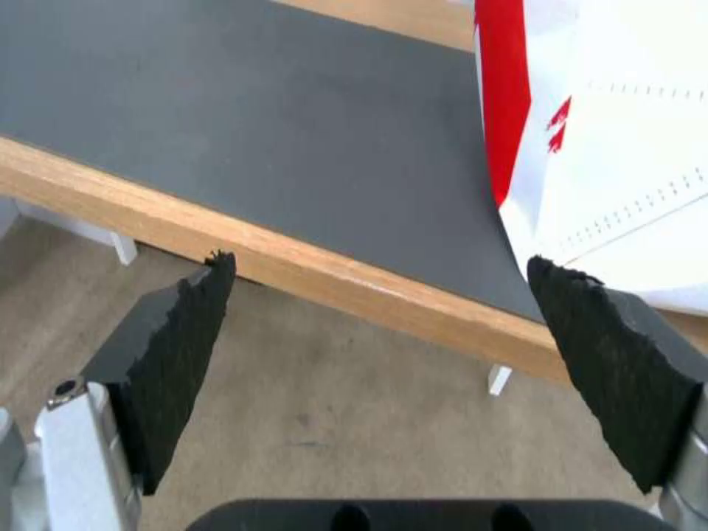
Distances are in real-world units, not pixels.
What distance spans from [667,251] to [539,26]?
0.123 meters

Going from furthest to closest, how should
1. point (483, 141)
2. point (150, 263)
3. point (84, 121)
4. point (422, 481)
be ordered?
point (150, 263)
point (422, 481)
point (483, 141)
point (84, 121)

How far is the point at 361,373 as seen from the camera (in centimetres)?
113.1

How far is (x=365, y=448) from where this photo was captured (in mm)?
993

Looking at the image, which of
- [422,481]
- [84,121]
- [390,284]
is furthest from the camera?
[422,481]

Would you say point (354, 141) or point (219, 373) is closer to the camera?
point (354, 141)

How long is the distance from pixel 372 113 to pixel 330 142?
0.067 m

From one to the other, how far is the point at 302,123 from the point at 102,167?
0.163 metres

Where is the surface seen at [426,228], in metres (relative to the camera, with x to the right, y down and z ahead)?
(0.052, -0.021, 0.271)

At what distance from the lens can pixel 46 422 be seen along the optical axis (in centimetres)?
6.3

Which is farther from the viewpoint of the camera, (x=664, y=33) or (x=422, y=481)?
(x=422, y=481)

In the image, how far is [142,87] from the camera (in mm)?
346

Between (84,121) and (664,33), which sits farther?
(84,121)

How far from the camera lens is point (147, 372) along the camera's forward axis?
3.01 inches

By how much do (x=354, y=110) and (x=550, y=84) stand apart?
0.645ft

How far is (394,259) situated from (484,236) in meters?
0.077

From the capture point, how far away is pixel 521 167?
24.0 cm

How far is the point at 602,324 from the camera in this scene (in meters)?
0.095

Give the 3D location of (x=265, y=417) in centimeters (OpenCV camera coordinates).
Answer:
(-25.7, 31.8, 99.5)

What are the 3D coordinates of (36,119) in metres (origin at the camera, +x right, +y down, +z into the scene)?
(-0.271, -0.093, 0.298)

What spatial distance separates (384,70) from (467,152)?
0.151 metres

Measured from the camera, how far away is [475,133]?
0.368m

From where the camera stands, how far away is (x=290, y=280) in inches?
9.82
